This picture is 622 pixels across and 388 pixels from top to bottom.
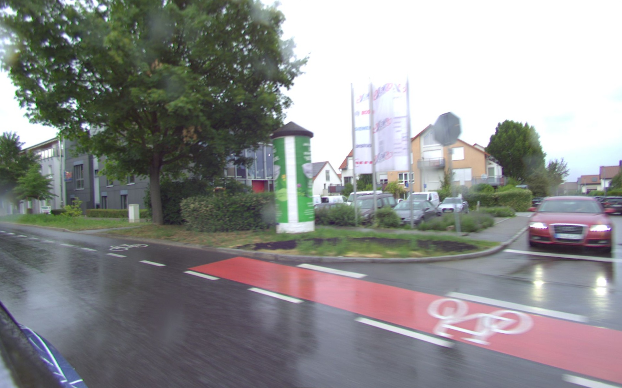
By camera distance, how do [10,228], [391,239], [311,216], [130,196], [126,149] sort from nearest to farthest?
1. [391,239]
2. [311,216]
3. [126,149]
4. [10,228]
5. [130,196]

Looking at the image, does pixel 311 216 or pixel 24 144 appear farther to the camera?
pixel 24 144

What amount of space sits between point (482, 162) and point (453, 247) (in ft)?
125

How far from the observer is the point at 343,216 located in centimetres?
1496

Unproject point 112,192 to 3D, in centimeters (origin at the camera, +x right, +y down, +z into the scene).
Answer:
(-1821, -1, 3037)

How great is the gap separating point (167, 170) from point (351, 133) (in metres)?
9.30

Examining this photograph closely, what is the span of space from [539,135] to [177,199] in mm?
58283

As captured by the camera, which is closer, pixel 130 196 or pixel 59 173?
pixel 130 196

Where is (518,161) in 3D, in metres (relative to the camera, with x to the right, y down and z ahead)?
(33.48, -4.77, 50.98)

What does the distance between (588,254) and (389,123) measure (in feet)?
26.5

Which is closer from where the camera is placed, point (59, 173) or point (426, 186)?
point (426, 186)

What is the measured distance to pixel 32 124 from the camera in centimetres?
1246

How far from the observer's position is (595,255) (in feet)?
23.6

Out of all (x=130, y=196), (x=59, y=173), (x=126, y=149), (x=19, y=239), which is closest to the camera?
(x=126, y=149)

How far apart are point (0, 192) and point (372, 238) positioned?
3733cm

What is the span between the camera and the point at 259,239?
9221mm

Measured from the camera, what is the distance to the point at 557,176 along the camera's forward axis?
181 ft

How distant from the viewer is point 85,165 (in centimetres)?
3364

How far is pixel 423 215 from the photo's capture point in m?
15.2

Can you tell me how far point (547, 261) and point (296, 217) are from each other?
682cm

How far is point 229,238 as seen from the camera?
31.8 ft

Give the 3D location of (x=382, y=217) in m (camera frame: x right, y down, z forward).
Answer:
(3.35, 1.05, 14.18)

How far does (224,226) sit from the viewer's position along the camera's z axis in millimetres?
10965
